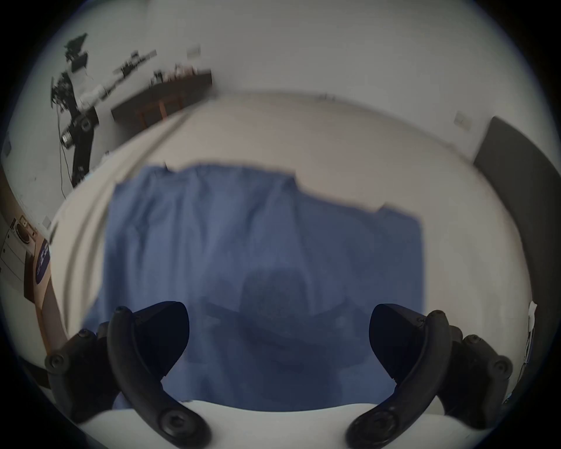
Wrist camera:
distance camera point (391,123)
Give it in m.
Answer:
0.630
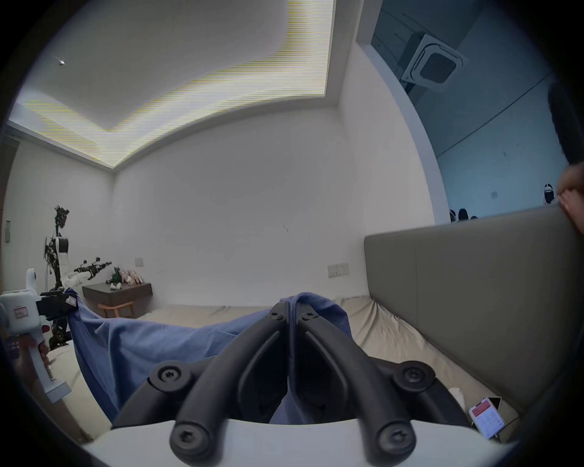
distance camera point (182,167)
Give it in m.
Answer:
1.550
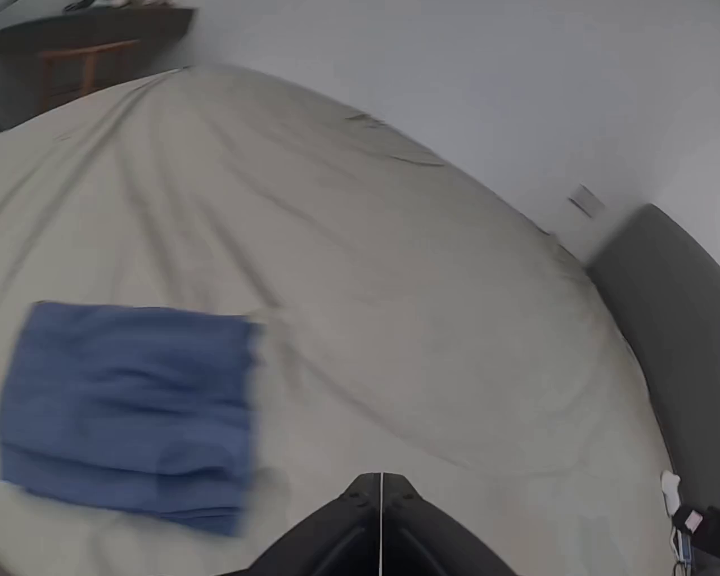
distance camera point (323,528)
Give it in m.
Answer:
0.066
